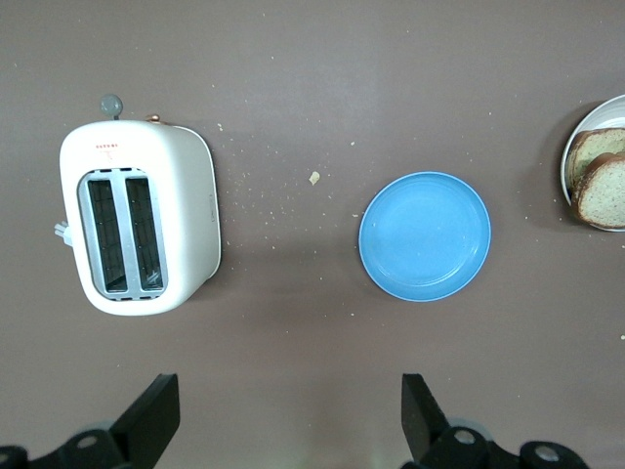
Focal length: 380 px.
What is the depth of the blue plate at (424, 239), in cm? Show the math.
Physical size ≈ 19.5 cm
Edges: (359, 236), (489, 236)
Apparent size = 489 - 359 = 130 px
Depth = focal length × physical size / apparent size = 380 × 19.5 / 130 = 57.0 cm
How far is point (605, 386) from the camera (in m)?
0.64
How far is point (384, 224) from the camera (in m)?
0.58
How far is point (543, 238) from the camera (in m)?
0.59
